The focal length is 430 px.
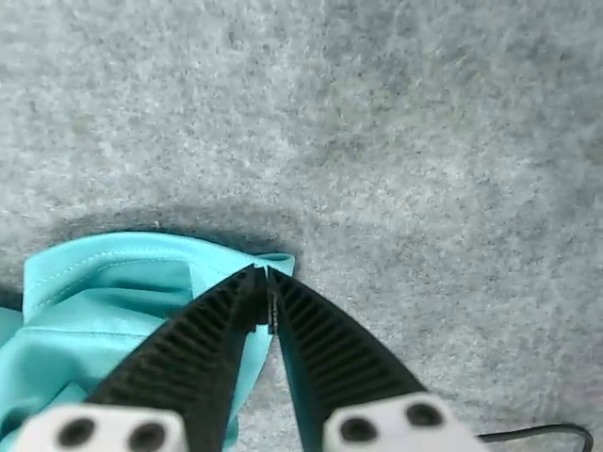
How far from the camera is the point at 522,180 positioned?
14.3 cm

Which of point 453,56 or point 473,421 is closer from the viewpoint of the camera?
point 453,56

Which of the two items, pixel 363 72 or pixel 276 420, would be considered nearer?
pixel 363 72

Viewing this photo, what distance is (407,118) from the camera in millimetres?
133

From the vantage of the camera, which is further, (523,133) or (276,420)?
(276,420)

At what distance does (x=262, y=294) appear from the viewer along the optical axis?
4.84 inches

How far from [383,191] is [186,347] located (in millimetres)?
84

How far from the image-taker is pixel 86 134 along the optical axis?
0.452 feet

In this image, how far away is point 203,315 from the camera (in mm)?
106

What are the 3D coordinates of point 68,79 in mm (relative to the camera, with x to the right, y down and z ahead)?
(-68, -42, 129)

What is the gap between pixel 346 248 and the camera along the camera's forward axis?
159 mm

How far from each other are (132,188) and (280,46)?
0.069m

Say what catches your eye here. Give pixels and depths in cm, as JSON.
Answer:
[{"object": "teal shirt", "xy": [114, 283], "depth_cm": 15.8}]

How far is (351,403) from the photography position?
0.083 m

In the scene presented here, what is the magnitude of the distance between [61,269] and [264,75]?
0.096m

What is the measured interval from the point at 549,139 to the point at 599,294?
76 mm

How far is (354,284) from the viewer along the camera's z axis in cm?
16.8

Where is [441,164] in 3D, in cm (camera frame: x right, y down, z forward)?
(4.8, -1.8, 14.0)
